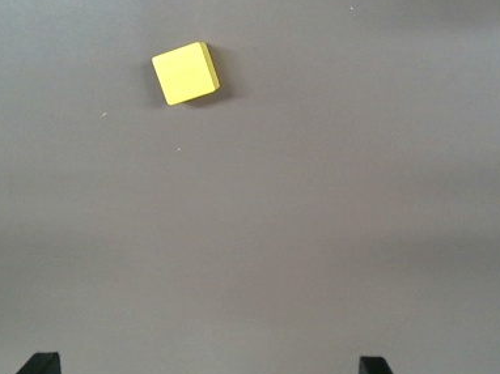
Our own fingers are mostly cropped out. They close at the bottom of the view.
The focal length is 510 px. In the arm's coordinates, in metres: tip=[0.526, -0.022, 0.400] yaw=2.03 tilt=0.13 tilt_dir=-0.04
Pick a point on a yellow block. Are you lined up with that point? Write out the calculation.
Yellow block: pixel (185, 68)
Where the gripper would land: (257, 155)
Offset right in the image ≈ -0.067 m
Offset up in the image ≈ 0.094 m
Image right, in the arm's axes = (cos(yaw), sin(yaw)) = (cos(2.03), sin(2.03)) = (-0.443, 0.896)
Image up, in the arm's axes = (-sin(yaw), cos(yaw)) = (-0.896, -0.443)
Move = offset right × image right + offset up × image up = -0.067 × (-0.443, 0.896) + 0.094 × (-0.896, -0.443) = (-0.055, -0.102) m
New position = tip + move = (0.526, -0.022) + (-0.055, -0.102) = (0.471, -0.124) m
Length of the move = √((-0.055)² + (-0.102)²) = 0.116 m
Lined up (within 0.02 m)? 0.116 ≥ 0.02, so no
